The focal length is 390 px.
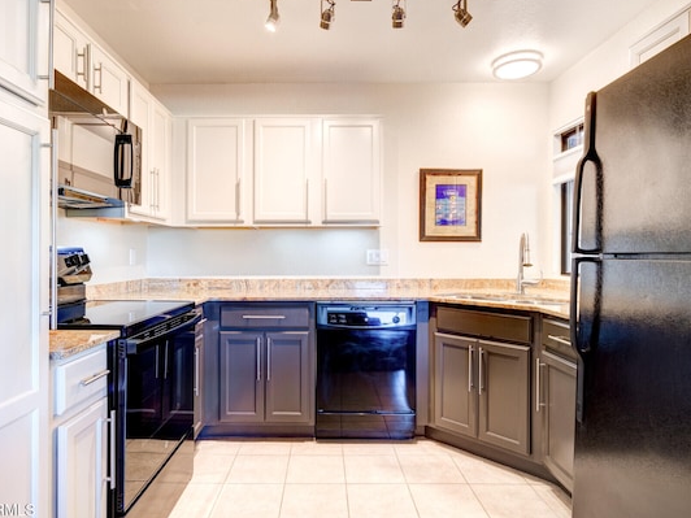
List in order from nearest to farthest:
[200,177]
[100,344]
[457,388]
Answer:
[100,344]
[457,388]
[200,177]

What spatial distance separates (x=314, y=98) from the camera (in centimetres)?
308

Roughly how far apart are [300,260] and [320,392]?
3.50 feet

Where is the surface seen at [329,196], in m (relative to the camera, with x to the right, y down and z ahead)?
(-0.11, -0.45, 2.79)

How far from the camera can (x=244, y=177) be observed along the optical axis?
110 inches

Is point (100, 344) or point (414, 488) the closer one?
point (100, 344)

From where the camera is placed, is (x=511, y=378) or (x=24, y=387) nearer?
(x=24, y=387)

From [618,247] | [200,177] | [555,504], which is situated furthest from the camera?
[200,177]

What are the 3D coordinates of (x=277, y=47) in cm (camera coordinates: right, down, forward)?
(-45, -139, 256)

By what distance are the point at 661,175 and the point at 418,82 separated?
2.48 meters

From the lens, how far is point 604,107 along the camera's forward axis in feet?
3.64

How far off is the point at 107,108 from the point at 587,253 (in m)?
2.18

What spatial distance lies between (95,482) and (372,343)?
1542 mm

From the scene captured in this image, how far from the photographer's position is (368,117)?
276 centimetres

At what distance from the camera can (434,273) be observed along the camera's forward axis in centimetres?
308

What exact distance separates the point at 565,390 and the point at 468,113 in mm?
2181

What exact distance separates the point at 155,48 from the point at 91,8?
1.48 feet

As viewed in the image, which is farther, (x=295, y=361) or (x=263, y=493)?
(x=295, y=361)

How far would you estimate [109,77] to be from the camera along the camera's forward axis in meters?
2.12

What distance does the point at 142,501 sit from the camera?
5.17 feet

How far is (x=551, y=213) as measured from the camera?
2.94 meters

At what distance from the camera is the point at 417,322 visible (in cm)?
251

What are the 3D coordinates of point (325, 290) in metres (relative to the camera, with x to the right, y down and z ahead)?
(-0.15, 0.24, 3.05)
